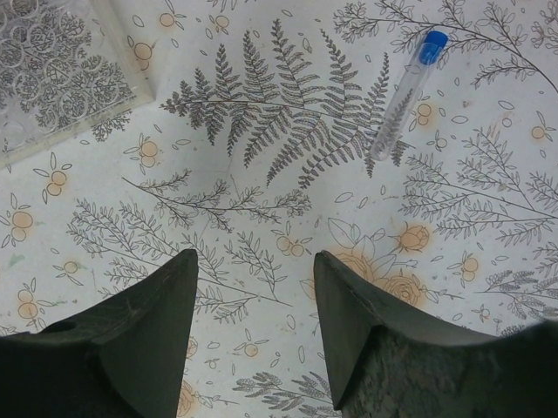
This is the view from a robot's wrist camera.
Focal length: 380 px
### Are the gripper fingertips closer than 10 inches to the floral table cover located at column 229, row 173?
Yes

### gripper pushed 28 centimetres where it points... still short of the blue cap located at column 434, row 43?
No

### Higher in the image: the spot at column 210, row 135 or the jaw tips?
In the image, the spot at column 210, row 135 appears higher than the jaw tips.

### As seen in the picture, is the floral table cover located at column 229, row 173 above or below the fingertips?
In the picture, the floral table cover located at column 229, row 173 is above the fingertips.

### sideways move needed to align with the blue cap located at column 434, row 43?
The side-to-side move that centers the gripper on the blue cap located at column 434, row 43 is 10.7 centimetres to the right.

